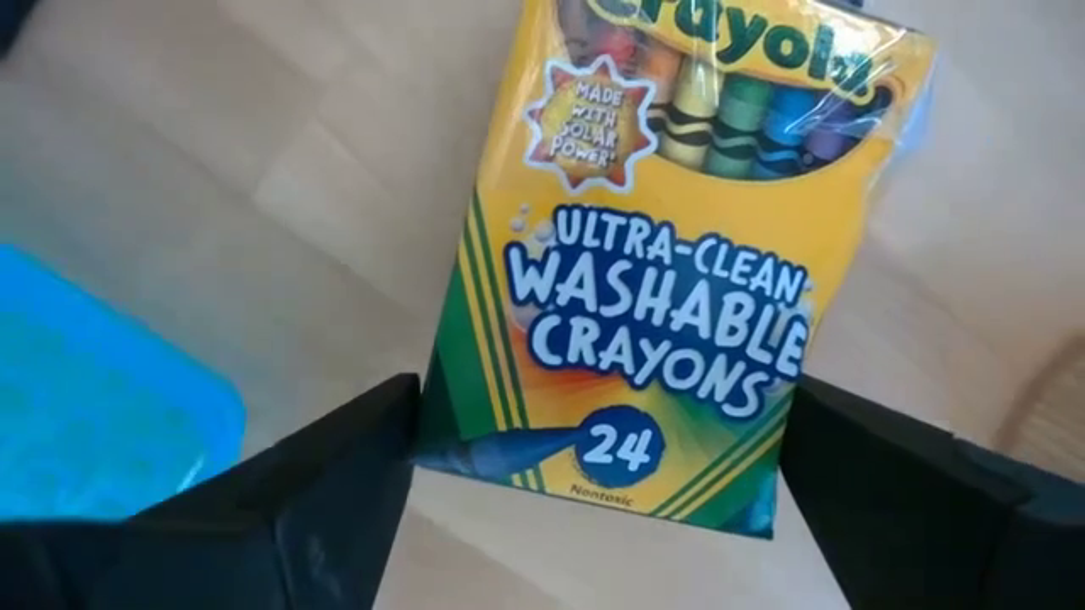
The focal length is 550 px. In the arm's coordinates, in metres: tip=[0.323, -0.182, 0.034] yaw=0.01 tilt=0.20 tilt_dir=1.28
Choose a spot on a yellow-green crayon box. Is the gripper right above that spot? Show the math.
Yellow-green crayon box: pixel (678, 290)
Spot straight below the gripper: (592, 398)
Offset right in the picture ≈ 0.011 m
Offset up in the picture ≈ 0.024 m
Picture right, in the arm's axes = (cos(yaw), sin(yaw)) = (cos(0.01), sin(0.01)) = (1.000, 0.010)
Picture up, in the arm's axes = (-sin(yaw), cos(yaw)) = (-0.010, 1.000)
Move = offset right × picture right + offset up × picture up = 0.011 × (1.000, 0.010) + 0.024 × (-0.010, 1.000) = (0.011, 0.024) m
New position = tip + move = (0.323, -0.182) + (0.011, 0.024) = (0.334, -0.158) m
Length of the move = √(0.011² + 0.024²) = 0.026 m
Lined up (within 0.02 m)? 0.026 ≥ 0.02, so no
